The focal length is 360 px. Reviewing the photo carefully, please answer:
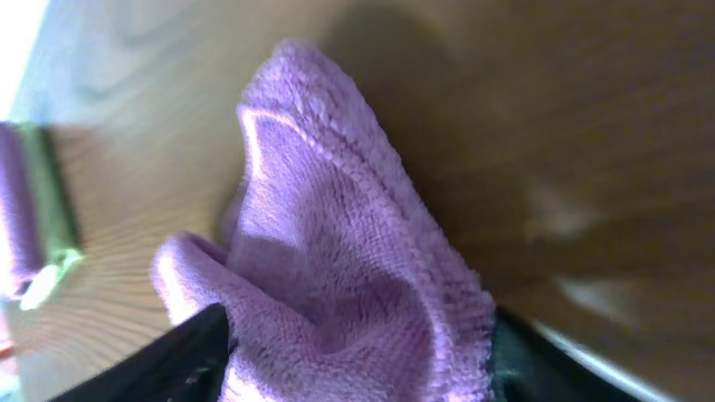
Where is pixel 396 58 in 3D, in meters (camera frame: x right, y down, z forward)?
(0.013, -0.044, 0.114)

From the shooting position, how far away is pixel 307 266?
0.132 m

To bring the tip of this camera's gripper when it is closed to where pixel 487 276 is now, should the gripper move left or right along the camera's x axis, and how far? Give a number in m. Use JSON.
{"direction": "right", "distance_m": 0.039}

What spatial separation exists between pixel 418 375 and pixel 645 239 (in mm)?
64

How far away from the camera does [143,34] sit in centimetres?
21.4

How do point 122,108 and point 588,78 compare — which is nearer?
point 588,78

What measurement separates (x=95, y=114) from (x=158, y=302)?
0.503 feet

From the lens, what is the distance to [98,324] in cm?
34.5

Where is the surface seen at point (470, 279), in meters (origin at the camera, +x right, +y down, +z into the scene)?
(0.033, 0.023, 0.102)

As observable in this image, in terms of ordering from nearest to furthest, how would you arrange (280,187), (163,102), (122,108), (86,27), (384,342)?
1. (384,342)
2. (280,187)
3. (163,102)
4. (122,108)
5. (86,27)

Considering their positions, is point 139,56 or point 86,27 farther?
point 86,27

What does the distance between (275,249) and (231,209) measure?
0.050 m

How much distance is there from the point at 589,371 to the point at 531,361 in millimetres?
10

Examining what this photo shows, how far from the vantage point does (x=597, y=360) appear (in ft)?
0.297

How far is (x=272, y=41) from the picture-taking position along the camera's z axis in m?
0.147

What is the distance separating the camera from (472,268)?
0.352 ft

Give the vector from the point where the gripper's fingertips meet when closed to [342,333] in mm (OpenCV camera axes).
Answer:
(-4, 9, 24)

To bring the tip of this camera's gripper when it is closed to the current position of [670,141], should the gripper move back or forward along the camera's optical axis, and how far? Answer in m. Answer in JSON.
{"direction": "back", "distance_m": 0.018}

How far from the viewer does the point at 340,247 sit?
122 mm

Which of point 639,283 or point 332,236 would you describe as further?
point 332,236

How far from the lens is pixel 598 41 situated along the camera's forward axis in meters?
0.082

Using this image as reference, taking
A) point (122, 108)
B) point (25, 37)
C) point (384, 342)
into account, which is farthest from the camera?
point (25, 37)

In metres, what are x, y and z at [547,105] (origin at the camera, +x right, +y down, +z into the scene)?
(0.048, -0.023, 0.090)

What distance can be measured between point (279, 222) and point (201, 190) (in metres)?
0.079

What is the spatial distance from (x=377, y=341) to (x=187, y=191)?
15.0 cm

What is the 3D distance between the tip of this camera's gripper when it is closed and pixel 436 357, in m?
0.023

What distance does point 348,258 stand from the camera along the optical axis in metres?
0.120
